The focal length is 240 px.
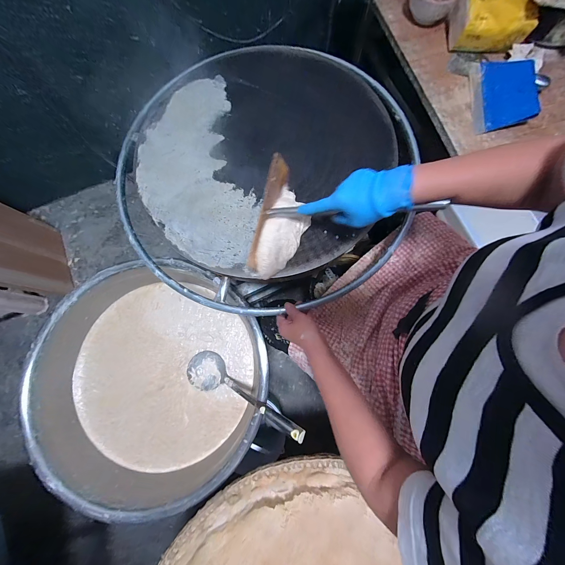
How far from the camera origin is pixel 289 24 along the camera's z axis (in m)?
0.860

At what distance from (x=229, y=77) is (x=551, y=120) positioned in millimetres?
758

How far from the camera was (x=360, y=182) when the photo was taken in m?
0.373

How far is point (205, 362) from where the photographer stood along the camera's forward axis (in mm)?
707

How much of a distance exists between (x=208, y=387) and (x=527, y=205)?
0.775m

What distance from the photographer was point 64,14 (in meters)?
0.656

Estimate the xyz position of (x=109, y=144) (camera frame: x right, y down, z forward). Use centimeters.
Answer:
(-73.9, -59.1, 103.5)

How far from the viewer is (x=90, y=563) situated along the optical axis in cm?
76.2

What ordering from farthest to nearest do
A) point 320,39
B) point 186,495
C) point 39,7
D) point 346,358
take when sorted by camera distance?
point 320,39
point 39,7
point 186,495
point 346,358

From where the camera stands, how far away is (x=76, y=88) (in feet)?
2.706

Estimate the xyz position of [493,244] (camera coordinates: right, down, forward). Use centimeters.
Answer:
(24.6, -4.4, 28.2)

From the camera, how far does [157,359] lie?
2.311ft

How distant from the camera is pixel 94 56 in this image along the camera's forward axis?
763 millimetres

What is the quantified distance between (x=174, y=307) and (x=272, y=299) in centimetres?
41.0

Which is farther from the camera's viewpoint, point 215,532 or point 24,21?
point 24,21

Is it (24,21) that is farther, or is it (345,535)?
(24,21)

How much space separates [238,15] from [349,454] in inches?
49.41

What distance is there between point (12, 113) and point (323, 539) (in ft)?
4.939

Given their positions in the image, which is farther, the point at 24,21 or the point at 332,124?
the point at 24,21

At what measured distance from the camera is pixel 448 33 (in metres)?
0.614

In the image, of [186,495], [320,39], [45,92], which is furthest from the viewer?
[320,39]

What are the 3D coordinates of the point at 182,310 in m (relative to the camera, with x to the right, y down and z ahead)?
(-0.300, 0.085, 0.728)

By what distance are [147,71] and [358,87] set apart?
76.2 cm
